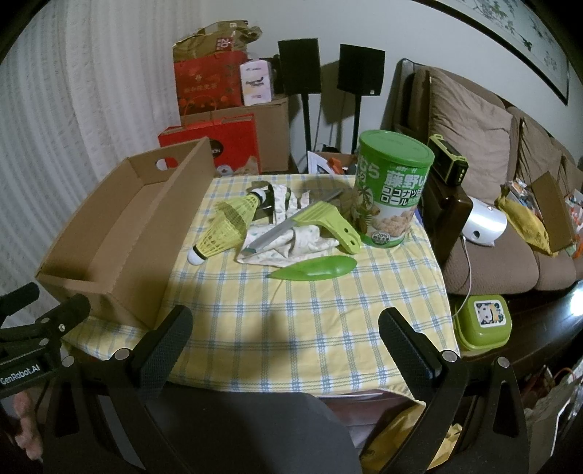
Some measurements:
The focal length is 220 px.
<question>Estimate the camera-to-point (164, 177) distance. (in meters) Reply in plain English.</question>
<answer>The depth is 0.458 m.</answer>
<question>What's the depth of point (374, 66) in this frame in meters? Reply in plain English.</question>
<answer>Point (374, 66) sits about 0.634 m away.</answer>
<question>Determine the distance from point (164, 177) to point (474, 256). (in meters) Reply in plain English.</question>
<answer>They're about 0.886 m apart.</answer>
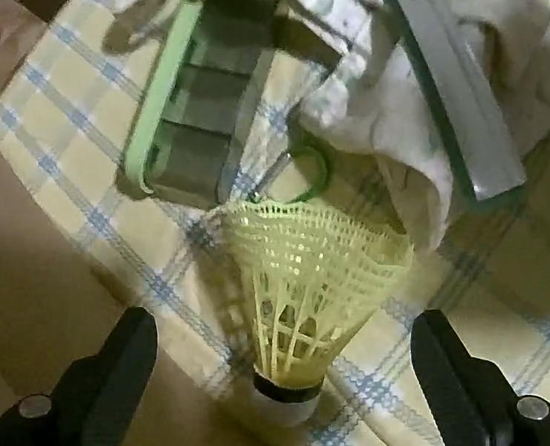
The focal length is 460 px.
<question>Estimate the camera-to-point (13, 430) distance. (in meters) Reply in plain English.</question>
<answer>The depth is 0.067 m.</answer>
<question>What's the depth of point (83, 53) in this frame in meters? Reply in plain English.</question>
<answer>Point (83, 53) sits about 0.217 m away.</answer>
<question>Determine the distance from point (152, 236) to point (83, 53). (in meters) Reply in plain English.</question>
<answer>They're about 0.111 m apart.</answer>
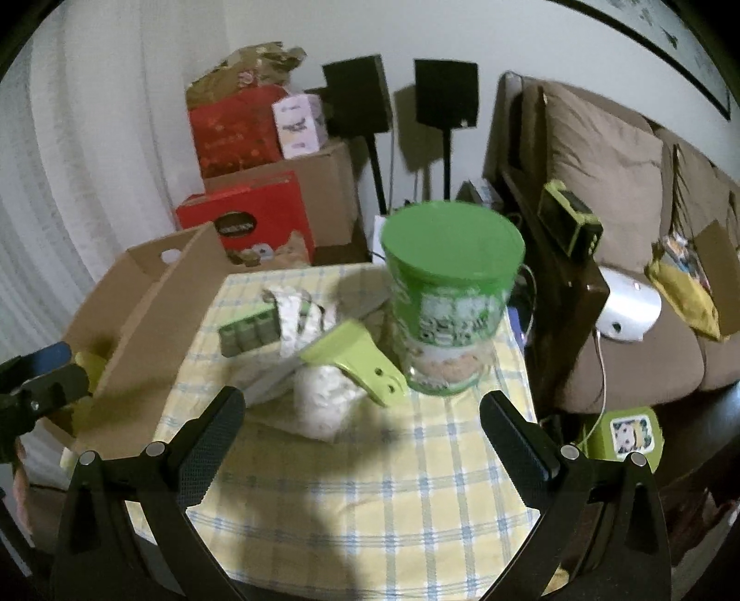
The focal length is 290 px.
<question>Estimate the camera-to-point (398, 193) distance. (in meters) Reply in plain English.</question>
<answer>The depth is 1.035 m.</answer>
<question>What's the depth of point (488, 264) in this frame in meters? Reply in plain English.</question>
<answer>Point (488, 264) sits about 0.155 m away.</answer>
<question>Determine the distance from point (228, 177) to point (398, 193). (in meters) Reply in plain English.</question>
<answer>They're about 0.651 m apart.</answer>
